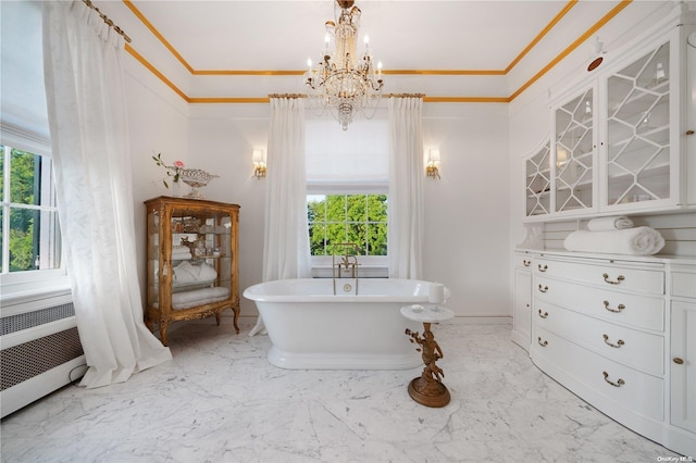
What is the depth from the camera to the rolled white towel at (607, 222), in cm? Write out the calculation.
Opposite edges: (587, 225), (633, 222)
Physical size parallel to the image plane ≈ 29.9 cm
Size in the image = sqrt((633 - 587)^2 + (225 - 222)^2) = 46 px
Focal length ≈ 240 px
Distance from the camera = focal length * physical size / size in the image = 240 * 29.9 / 46 = 156.0 cm
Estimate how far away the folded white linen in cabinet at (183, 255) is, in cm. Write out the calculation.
Opposite edges: (171, 255), (191, 255)
Physical size parallel to the image plane ≈ 18.2 cm
Size in the image = 191 - 171 = 20 px
Distance from the camera = focal length * physical size / size in the image = 240 * 18.2 / 20 = 218.4 cm
